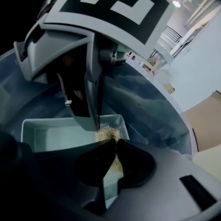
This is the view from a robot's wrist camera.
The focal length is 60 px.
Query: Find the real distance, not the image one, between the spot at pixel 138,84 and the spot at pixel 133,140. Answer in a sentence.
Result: Going straight from the spot at pixel 138,84 to the spot at pixel 133,140 covers 15.5 cm.
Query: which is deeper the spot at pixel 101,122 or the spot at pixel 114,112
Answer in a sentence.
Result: Checking the spot at pixel 101,122 against the spot at pixel 114,112, the farther from the camera turns out to be the spot at pixel 114,112.
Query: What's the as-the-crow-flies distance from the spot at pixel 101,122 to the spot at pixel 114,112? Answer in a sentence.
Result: A straight line from the spot at pixel 101,122 to the spot at pixel 114,112 would be 5.8 cm long.
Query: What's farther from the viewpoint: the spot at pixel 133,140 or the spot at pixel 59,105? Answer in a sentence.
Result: Of the spot at pixel 133,140 and the spot at pixel 59,105, the more remote from the camera is the spot at pixel 133,140.
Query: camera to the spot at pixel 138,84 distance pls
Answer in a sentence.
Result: From the lens, the spot at pixel 138,84 is about 10.4 cm away.
